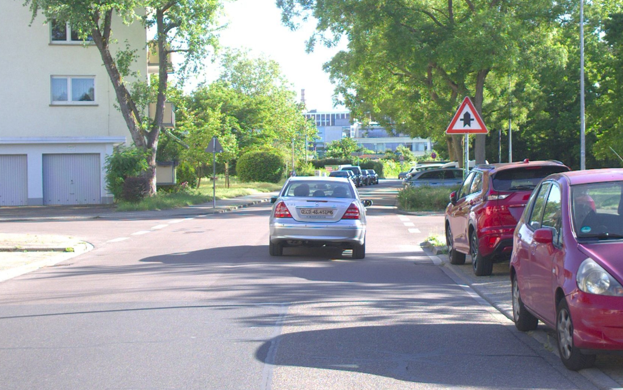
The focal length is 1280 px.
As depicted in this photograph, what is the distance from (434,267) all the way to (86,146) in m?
33.8

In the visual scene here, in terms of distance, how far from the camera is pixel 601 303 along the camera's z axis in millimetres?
9464

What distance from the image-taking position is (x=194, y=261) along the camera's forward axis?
22.1 m

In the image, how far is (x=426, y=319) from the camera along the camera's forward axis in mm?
13532

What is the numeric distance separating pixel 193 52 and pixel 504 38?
1538 centimetres

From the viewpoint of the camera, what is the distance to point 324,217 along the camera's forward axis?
2130 cm

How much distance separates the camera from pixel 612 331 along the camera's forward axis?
9325 millimetres

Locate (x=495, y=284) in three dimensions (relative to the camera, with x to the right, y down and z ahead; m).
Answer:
(2.58, 1.25, 17.96)

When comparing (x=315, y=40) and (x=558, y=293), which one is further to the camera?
(x=315, y=40)

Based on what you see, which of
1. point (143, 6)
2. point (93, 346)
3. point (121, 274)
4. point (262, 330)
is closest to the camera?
point (93, 346)

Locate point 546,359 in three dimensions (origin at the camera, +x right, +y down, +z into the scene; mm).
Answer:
(1994, 1383, 10881)

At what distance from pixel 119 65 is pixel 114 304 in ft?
133

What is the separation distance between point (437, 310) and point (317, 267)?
636 centimetres

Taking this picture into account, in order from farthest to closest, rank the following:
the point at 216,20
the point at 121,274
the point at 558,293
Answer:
the point at 216,20 → the point at 121,274 → the point at 558,293

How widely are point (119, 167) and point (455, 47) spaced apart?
15160 mm

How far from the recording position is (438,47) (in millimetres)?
48289

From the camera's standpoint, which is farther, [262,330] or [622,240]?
[262,330]

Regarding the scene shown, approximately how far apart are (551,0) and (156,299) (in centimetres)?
3714

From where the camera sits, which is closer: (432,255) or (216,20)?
(432,255)

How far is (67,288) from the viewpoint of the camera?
1766 cm

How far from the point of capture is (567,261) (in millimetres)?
10266

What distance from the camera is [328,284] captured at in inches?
687

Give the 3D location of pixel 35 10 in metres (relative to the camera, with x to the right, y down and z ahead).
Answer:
(-12.60, -8.34, 58.36)
